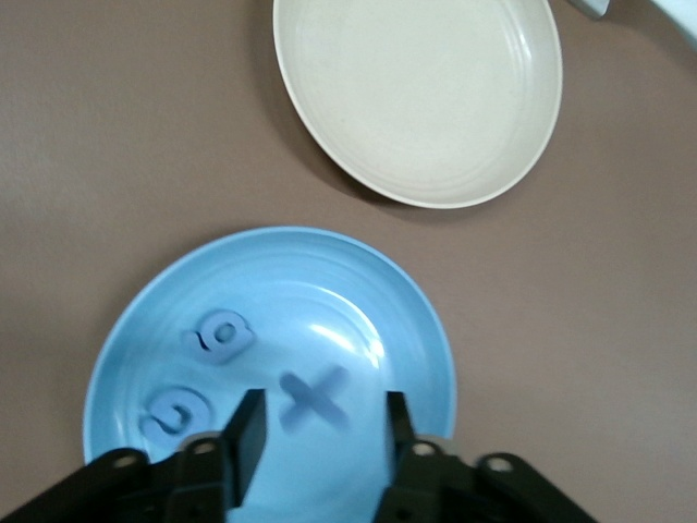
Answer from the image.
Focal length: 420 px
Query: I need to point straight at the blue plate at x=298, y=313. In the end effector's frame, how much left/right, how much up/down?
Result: 2.1 cm to the left; 2.7 cm up
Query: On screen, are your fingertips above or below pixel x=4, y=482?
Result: above
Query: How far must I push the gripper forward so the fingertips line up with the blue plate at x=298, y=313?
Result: 8.7 cm
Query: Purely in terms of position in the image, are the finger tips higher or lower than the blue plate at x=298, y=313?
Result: lower
